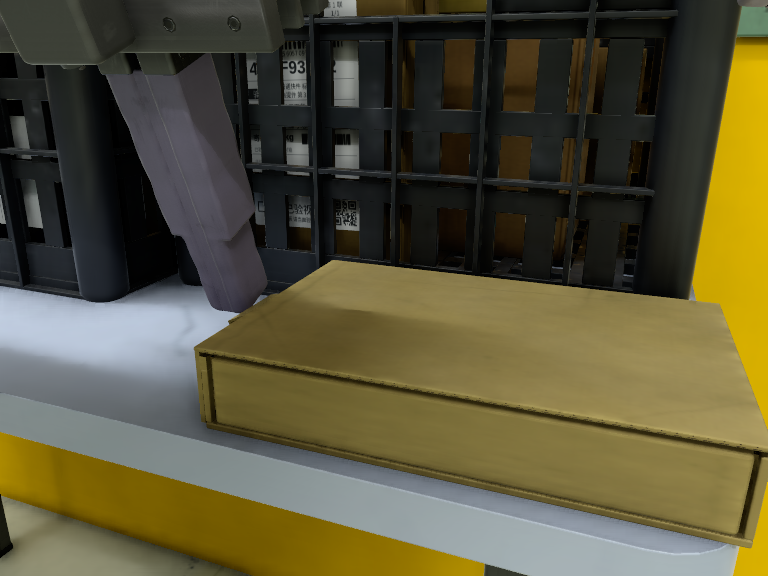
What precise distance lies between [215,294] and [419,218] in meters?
0.12

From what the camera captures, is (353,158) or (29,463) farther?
(29,463)

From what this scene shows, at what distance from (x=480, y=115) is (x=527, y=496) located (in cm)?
19.0

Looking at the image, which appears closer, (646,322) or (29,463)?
(646,322)

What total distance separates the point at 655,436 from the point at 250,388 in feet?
0.46

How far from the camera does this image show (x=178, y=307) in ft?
1.25

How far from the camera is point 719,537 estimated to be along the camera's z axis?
193 mm

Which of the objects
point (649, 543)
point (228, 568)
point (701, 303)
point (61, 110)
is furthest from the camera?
point (228, 568)

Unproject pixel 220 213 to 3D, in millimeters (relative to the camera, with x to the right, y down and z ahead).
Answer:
(-68, -31, 267)

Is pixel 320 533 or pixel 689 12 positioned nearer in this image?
pixel 689 12

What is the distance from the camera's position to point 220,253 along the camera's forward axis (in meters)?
0.28

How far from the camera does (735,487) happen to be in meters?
0.19

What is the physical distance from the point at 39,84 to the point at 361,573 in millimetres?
950

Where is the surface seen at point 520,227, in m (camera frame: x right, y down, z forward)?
(0.095, -0.042, 0.444)

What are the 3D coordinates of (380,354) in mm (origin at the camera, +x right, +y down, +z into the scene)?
(-1, 25, 238)

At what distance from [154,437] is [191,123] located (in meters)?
0.12

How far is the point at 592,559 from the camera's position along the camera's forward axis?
0.654ft

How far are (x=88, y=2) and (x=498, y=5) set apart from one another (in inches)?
7.61

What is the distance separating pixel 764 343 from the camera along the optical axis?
74.6cm

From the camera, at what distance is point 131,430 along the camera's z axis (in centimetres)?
25.8

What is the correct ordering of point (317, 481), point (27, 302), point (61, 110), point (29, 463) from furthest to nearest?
point (29, 463) > point (27, 302) > point (61, 110) > point (317, 481)

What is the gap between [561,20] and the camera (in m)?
0.30

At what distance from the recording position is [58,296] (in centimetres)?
39.9
